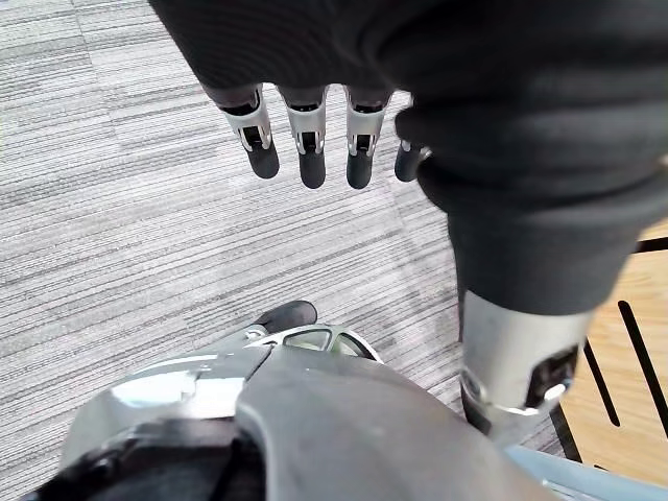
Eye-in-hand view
So is the floor located at <126, 209> further from the camera than 76 centimetres, would you say? (yes/no) -> No.
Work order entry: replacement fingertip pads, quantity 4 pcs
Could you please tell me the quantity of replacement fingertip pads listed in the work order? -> 4 pcs
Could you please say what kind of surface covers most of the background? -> Grey striped carpet
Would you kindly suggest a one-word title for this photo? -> Robotics
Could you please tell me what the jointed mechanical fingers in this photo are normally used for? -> They are normally used for gripping and handling objects.
